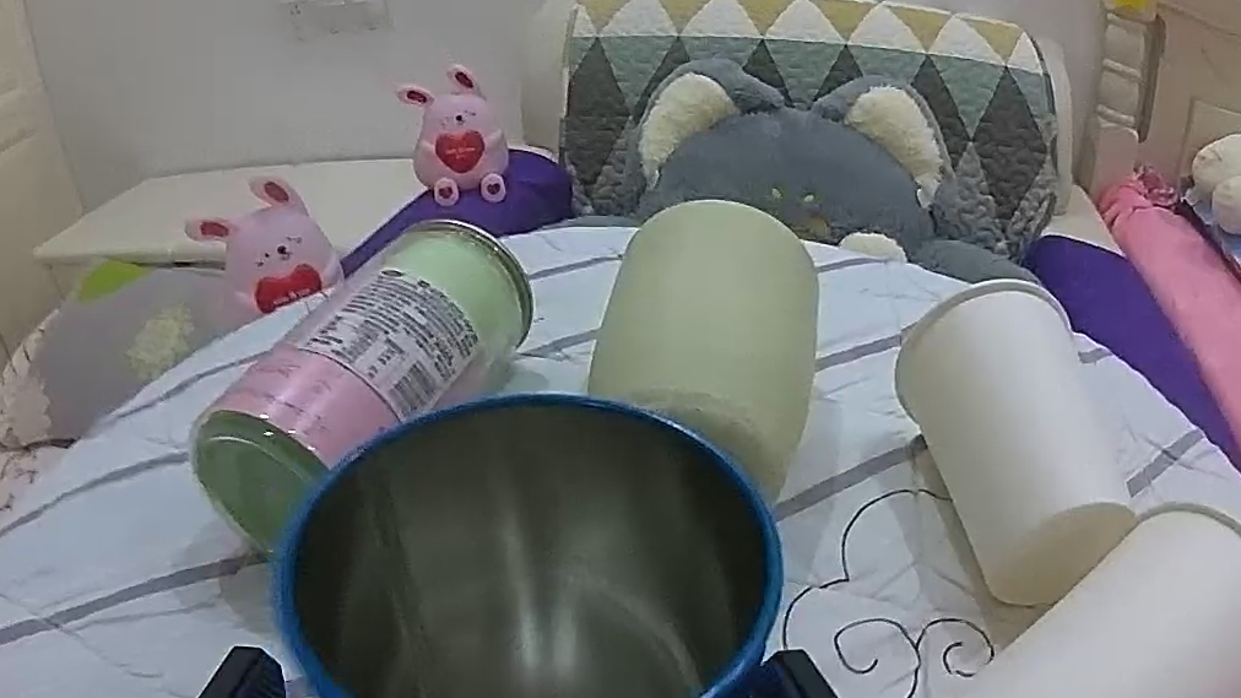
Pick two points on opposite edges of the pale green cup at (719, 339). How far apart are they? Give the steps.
True span ≈ 7.1 cm
Opposite edges: (608, 300), (815, 374)
Span in pixels = √((815 - 608)² + (374 - 300)²) = 220 px
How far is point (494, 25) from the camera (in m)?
1.077
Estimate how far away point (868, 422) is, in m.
0.262
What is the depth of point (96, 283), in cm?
111.0
